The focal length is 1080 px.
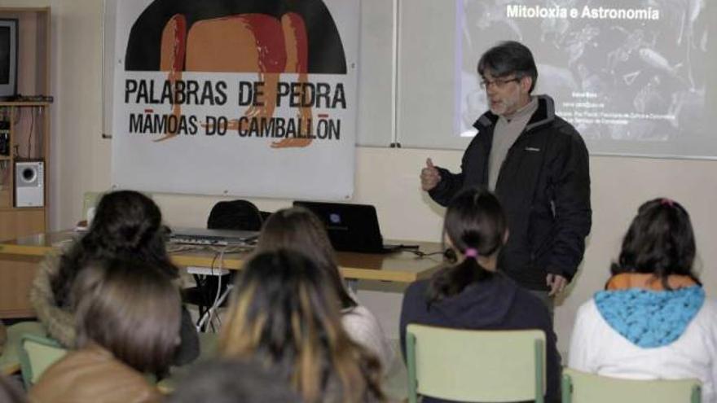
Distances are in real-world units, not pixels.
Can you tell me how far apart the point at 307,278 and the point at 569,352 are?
152 centimetres

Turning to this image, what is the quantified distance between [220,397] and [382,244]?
3574 millimetres

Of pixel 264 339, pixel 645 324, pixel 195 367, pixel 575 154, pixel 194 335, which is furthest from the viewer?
pixel 575 154

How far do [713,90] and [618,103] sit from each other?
1.58 feet

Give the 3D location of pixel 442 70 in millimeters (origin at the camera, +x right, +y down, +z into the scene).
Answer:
(471, -740, 6105)

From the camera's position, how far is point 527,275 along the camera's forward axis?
4.27 m

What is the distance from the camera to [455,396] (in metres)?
3.05

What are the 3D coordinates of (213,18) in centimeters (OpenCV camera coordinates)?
(-89, -112, 662)

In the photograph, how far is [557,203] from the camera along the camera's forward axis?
427 cm

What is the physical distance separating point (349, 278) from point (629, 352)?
1.67 m

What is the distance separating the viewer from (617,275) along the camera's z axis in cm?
311

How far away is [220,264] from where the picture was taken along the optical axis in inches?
174

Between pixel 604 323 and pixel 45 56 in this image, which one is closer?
pixel 604 323

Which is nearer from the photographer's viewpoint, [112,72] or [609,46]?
[609,46]

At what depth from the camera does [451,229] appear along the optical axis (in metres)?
3.19

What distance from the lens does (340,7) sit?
628cm

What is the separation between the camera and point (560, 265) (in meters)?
4.17

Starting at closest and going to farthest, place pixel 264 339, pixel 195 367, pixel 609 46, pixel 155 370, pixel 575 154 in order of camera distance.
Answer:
1. pixel 195 367
2. pixel 264 339
3. pixel 155 370
4. pixel 575 154
5. pixel 609 46

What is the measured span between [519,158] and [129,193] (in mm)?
1597

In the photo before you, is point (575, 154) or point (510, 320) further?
point (575, 154)

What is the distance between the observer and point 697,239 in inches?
225

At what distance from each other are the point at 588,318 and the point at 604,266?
2971 mm

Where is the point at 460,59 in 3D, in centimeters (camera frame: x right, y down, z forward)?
(57, -80, 607)
